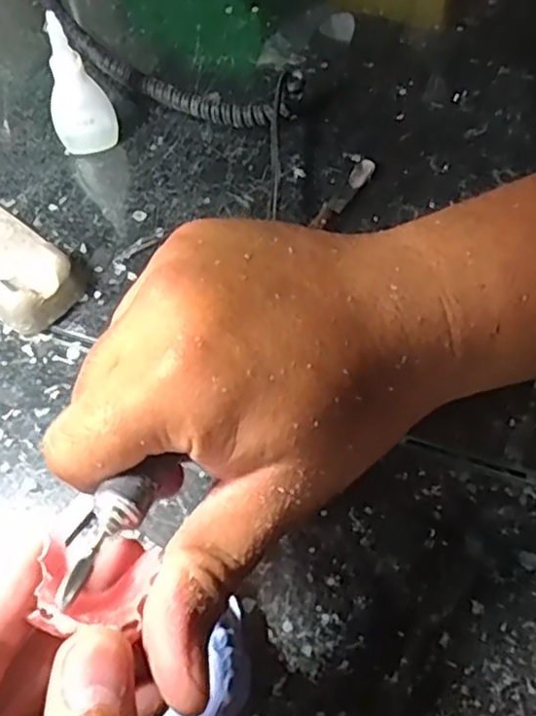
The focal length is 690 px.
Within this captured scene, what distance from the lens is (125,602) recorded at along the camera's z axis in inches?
7.69

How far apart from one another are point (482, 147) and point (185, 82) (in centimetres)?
19.3

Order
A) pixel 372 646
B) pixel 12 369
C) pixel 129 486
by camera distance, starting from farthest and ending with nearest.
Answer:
1. pixel 12 369
2. pixel 372 646
3. pixel 129 486

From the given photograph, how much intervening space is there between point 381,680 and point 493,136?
0.955 ft

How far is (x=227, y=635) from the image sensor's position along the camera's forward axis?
0.246 metres

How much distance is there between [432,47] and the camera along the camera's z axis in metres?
0.436

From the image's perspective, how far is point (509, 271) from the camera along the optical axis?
0.238m

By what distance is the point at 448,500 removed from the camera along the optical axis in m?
0.295

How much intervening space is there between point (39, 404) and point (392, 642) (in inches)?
7.14

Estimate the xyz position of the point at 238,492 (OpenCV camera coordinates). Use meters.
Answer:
(-0.009, 0.040, 0.212)

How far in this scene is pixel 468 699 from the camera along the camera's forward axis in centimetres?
26.0

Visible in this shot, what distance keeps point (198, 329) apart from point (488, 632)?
6.49 inches

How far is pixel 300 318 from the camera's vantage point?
21.0 centimetres

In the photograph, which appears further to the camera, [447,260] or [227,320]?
[447,260]

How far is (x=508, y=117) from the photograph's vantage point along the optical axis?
0.403m

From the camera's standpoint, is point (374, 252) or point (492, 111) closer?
point (374, 252)

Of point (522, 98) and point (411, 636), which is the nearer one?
point (411, 636)

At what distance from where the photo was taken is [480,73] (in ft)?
1.390

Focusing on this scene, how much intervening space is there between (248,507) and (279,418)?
0.030 meters

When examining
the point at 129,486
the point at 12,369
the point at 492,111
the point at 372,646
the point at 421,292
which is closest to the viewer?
the point at 129,486

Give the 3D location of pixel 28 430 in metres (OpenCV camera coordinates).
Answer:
(-0.109, 0.033, 0.316)

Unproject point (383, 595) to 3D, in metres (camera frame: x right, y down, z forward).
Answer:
(0.044, 0.090, 0.278)

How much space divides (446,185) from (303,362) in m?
0.215
